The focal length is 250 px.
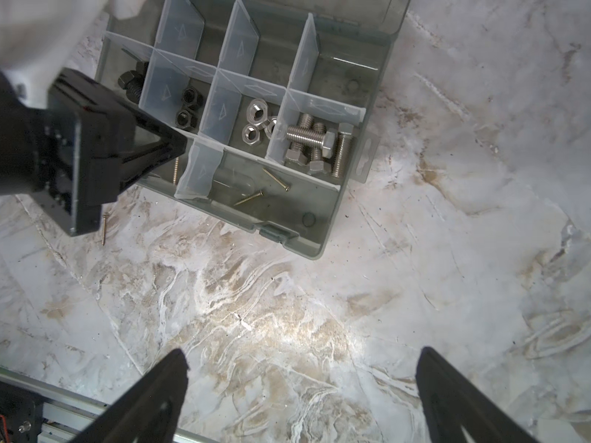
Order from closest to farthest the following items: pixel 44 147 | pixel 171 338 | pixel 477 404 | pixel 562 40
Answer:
pixel 477 404 < pixel 44 147 < pixel 562 40 < pixel 171 338

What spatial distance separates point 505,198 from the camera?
23.4cm

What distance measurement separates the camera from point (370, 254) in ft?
0.868

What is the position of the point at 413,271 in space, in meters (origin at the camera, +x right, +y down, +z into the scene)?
(0.123, 0.049, 0.255)

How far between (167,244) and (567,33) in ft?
1.525

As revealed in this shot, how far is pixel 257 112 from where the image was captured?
10.90 inches

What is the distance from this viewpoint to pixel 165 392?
0.081 m

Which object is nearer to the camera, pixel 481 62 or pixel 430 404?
pixel 430 404

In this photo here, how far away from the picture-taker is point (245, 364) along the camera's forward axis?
0.300 m

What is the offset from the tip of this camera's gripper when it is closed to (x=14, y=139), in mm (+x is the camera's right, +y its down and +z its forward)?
(-131, -85, 23)

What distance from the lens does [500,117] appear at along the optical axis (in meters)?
0.233

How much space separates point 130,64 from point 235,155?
0.168m

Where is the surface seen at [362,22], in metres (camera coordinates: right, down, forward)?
(0.072, -0.198, 0.260)

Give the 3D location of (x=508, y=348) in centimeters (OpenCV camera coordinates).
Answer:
(20.8, 11.6, 23.7)

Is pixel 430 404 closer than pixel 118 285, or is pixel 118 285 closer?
pixel 430 404

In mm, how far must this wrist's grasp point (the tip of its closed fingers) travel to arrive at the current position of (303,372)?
220

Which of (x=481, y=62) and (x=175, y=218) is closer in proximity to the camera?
(x=481, y=62)

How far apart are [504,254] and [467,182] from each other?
73 mm

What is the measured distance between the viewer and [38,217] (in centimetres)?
36.9

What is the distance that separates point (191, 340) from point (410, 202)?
0.988 feet

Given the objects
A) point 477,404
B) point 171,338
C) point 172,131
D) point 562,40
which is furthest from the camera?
point 171,338

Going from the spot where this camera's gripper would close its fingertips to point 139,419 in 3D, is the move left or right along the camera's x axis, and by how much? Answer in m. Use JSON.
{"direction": "left", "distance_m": 0.044}

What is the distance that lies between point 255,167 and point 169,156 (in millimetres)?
100

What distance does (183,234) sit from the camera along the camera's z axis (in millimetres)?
316

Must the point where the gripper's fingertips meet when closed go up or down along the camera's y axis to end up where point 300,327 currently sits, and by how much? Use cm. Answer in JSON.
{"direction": "down", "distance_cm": 6.3}

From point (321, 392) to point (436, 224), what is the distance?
0.213 metres

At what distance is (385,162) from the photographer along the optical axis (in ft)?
0.848
